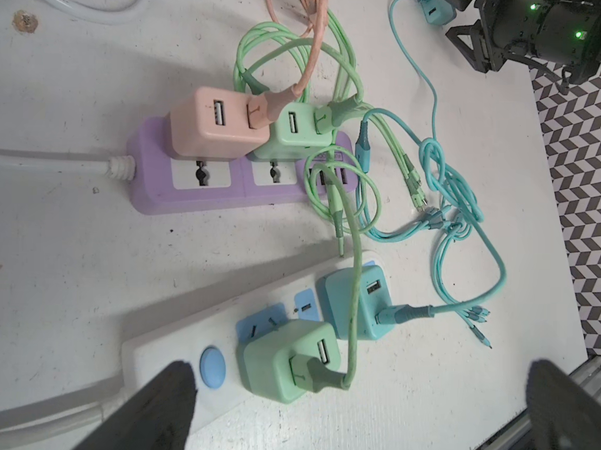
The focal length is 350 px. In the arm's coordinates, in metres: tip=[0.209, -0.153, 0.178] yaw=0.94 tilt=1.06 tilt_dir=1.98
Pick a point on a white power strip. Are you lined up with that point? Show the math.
White power strip: pixel (179, 341)
Going straight down, the gripper lands at: (165, 356)
Gap right in the picture ≈ -0.002 m
Gap up in the picture ≈ 0.007 m
Picture right, in the arm's axes = (cos(yaw), sin(yaw)) = (cos(0.94), sin(0.94)) = (0.590, 0.808)
Picture up, in the arm's axes = (-sin(yaw), cos(yaw)) = (-0.808, 0.590)
Move = gap right · picture right + gap up · picture up = -0.002 · (0.590, 0.808) + 0.007 · (-0.808, 0.590) = (-0.007, 0.003) m
Goal = tip + move = (0.209, -0.153) + (-0.007, 0.003) = (0.202, -0.150) m
Length of the move = √((-0.007)² + 0.003²) = 0.008 m
Lined up (within 0.02 m)? 0.008 < 0.02, so yes
